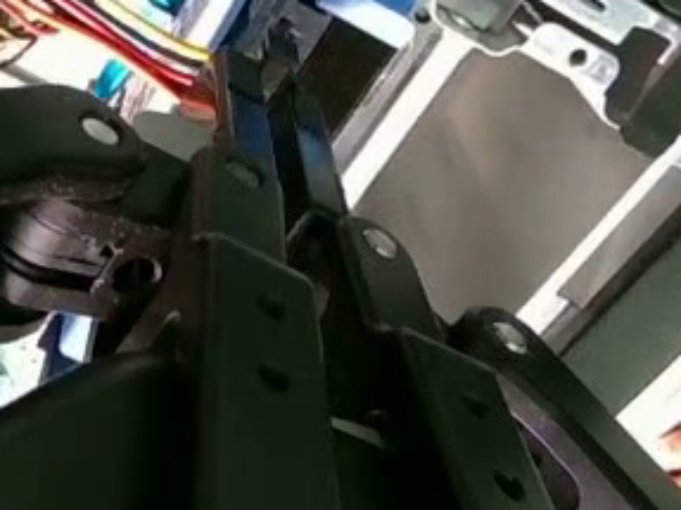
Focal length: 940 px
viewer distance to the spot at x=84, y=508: 2.8 inches
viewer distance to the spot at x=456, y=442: 3.6 inches
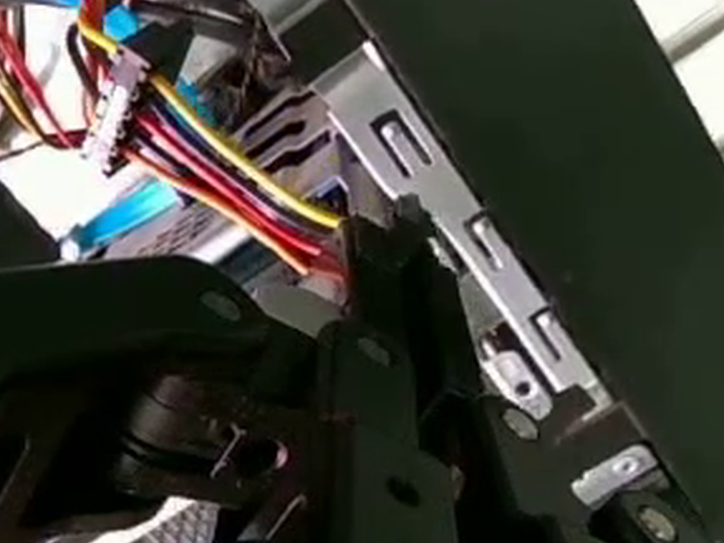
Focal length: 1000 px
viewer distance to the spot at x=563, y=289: 7.0 inches
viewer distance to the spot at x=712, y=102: 13.7 inches
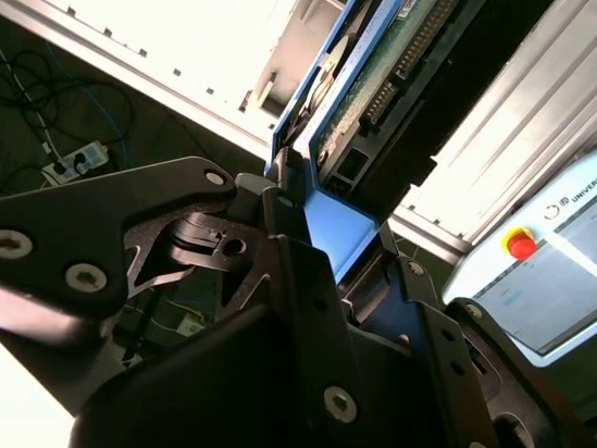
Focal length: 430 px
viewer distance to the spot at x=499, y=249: 20.8 inches
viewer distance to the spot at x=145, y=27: 17.4 inches
